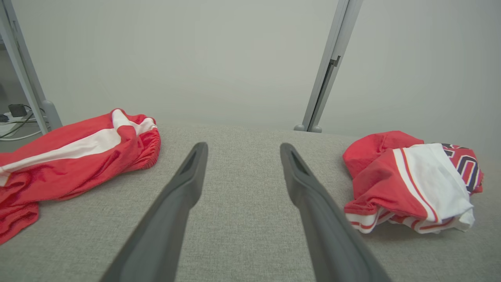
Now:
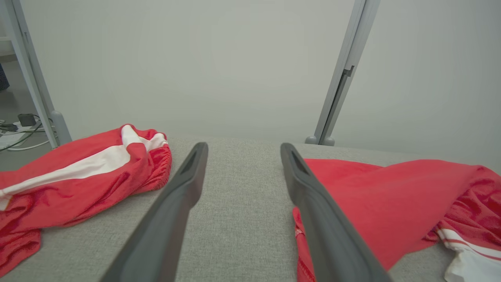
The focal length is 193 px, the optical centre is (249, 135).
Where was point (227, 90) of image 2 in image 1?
[218, 79]
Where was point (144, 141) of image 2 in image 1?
[134, 125]
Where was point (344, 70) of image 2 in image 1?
[331, 60]
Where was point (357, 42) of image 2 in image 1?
[343, 32]
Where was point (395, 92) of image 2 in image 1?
[380, 81]
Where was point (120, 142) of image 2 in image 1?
[111, 126]
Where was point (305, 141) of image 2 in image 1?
[294, 128]
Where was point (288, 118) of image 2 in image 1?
[277, 107]
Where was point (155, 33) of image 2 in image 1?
[145, 22]
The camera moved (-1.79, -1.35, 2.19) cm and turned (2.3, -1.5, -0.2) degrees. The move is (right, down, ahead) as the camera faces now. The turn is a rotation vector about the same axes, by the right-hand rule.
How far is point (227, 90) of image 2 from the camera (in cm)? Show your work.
Match in image 1: (218, 79)
Lens distortion: small
Without the rotation = (218, 79) rotated by (-2.3, 1.5, 0.2) degrees = (224, 87)
Disparity in x = 224 - 227 = -3 px, too small to triangulate
Estimated depth ≈ 64.8 cm
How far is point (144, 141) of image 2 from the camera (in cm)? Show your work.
Match in image 1: (134, 125)
Lens distortion: small
Without the rotation = (134, 125) rotated by (-2.3, 1.5, 0.2) degrees = (141, 132)
Disparity in y = 132 - 141 = -9 px, too small to triangulate
Estimated depth ≈ 29.8 cm
